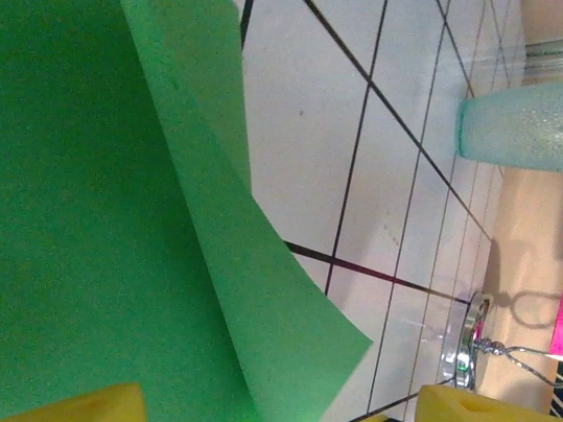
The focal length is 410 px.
### If this picture were projected onto a translucent screen, which side would the green paper at (96, 209) be on for someone watching from behind it: left or right?
right

### Which way, right or left, should the robot turn its wrist to bring the cup at (525, 120) to the middle of the picture?
right

